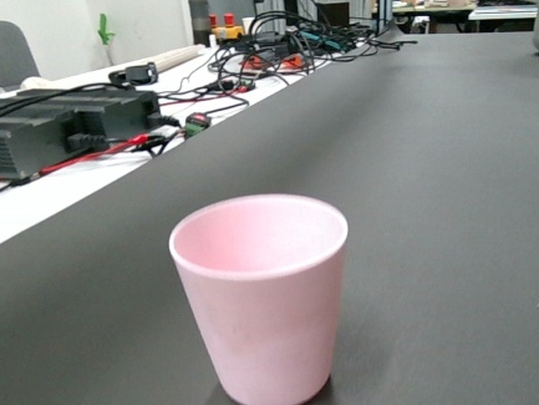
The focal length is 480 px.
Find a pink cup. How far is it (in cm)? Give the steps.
Location: (259, 258)
Edge pixels: (244, 197), (315, 394)
Apparent size = √((315 − 244)² + (394 − 197)²) = 209 px
Physical size ≈ 10.1 cm
Depth = focal length × physical size ÷ apparent size = 480 × 10.1 ÷ 209 = 23.2 cm
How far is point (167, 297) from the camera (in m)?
0.320
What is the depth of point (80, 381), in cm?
25.3
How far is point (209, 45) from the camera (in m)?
1.769
